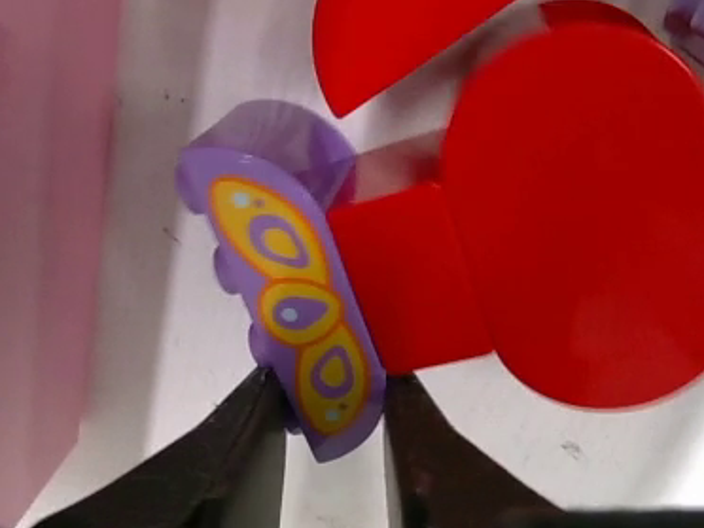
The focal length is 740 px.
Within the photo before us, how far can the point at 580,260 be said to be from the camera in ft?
0.364

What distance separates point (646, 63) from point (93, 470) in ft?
0.538

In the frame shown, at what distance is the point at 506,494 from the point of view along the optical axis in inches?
3.21

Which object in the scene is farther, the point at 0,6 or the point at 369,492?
the point at 369,492

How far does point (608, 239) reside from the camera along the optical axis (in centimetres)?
10.9

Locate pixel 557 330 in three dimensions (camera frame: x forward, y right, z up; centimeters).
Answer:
(11.6, 3.2, -1.1)

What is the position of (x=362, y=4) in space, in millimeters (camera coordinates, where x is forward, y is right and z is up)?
(103, 1, 35)

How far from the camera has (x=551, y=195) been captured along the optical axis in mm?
107

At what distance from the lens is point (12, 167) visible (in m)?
0.115

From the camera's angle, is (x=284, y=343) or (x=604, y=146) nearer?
(x=604, y=146)

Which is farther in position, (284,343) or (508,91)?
(284,343)

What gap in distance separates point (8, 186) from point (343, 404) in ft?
0.212

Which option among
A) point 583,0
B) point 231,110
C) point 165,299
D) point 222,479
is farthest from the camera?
point 165,299

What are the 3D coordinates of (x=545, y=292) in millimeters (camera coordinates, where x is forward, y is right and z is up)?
(114, 30, -4)

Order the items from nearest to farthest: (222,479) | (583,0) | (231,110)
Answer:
(222,479) → (583,0) → (231,110)

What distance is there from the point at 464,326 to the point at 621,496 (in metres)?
0.079

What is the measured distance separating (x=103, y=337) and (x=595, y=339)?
0.369 ft

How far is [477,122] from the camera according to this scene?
0.105 meters

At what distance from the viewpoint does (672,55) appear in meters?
0.097

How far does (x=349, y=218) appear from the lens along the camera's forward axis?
11.6 centimetres

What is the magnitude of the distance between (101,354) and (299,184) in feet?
0.284

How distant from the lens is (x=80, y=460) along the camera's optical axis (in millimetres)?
192

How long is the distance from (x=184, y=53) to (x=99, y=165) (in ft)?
0.092
